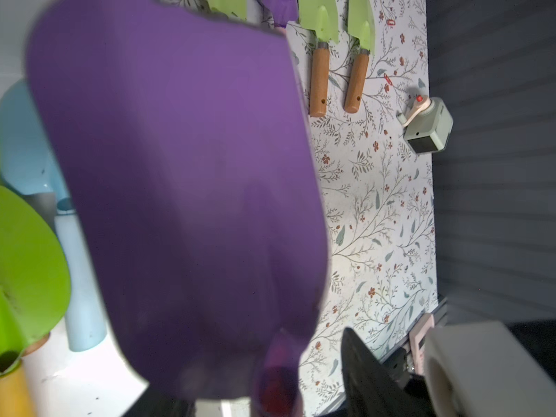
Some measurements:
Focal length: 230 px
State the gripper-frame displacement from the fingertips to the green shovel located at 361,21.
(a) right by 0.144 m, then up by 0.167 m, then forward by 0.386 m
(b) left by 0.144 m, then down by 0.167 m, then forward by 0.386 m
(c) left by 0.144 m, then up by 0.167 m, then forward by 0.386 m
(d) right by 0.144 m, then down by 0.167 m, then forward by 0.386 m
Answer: a
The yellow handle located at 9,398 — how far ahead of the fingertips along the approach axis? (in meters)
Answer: 0.020 m
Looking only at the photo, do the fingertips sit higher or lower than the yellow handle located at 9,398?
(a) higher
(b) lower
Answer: a
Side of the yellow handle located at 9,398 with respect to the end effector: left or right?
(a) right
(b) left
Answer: b
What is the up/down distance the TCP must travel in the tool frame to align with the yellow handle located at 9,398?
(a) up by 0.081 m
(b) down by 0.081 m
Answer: b
